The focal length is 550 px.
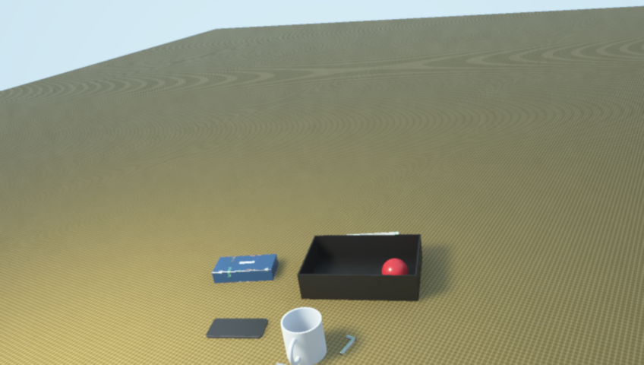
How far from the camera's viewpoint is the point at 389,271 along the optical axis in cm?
138.6

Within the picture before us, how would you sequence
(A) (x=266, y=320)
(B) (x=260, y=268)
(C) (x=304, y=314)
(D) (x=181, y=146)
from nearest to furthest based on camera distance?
1. (C) (x=304, y=314)
2. (A) (x=266, y=320)
3. (B) (x=260, y=268)
4. (D) (x=181, y=146)

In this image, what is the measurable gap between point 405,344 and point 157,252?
909 mm

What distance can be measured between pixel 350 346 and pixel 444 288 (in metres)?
0.30

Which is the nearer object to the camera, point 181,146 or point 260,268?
point 260,268

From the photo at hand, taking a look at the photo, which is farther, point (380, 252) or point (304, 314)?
point (380, 252)

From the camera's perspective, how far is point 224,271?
1.52 metres

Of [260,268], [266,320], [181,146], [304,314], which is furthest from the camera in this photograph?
[181,146]

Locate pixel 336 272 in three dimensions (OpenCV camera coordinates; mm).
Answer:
(39, 248, 1507)

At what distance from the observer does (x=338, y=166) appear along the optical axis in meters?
2.22

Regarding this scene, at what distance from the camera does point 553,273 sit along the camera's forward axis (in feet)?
4.52

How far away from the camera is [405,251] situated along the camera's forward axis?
1521 mm

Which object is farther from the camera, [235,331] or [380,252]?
[380,252]

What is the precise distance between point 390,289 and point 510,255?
0.37 metres

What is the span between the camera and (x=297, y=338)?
3.817 ft

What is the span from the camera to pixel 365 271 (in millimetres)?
1491

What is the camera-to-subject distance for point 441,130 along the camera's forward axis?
2446 millimetres

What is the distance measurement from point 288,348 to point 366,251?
473 millimetres

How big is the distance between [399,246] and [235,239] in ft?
1.82

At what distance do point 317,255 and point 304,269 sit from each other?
0.475 ft

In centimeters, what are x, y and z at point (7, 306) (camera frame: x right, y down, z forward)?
(-90.5, 35.8, 157.9)

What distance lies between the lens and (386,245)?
60.10 inches

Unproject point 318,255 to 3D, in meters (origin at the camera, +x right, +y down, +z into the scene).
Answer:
(-0.010, 0.212, 1.586)
